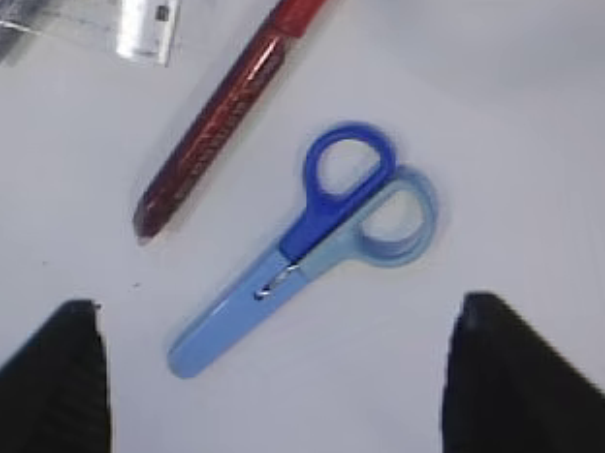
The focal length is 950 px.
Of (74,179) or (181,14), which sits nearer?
(181,14)

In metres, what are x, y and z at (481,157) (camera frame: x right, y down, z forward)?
(0.061, -0.024, 0.325)

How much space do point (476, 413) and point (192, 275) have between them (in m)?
0.27

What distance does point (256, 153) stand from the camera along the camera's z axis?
1.138ft

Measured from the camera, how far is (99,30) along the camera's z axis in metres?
0.35

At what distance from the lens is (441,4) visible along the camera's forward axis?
31.4 centimetres

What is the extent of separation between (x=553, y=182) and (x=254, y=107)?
0.11 m

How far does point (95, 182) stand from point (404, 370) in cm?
13.7

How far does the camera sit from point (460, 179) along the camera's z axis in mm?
329

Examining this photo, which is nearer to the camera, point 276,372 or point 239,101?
point 239,101

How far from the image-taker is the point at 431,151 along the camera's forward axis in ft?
1.08

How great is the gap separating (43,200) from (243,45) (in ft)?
0.35

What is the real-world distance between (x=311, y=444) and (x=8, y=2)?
201mm

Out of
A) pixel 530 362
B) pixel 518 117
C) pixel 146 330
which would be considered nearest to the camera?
pixel 530 362

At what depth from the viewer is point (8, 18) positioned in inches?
13.68

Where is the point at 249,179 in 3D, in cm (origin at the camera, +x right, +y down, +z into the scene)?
(-2.0, -1.7, 35.1)

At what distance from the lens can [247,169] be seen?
0.35 m

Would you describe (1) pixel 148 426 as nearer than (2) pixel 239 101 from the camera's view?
No

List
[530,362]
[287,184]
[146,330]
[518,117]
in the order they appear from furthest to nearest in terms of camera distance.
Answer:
[146,330] > [287,184] > [518,117] > [530,362]

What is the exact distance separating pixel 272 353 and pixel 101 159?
0.10 m

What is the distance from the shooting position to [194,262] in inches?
14.40

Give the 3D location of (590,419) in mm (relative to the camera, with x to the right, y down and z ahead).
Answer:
(26, 17, 90)

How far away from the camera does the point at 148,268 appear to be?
0.37 metres
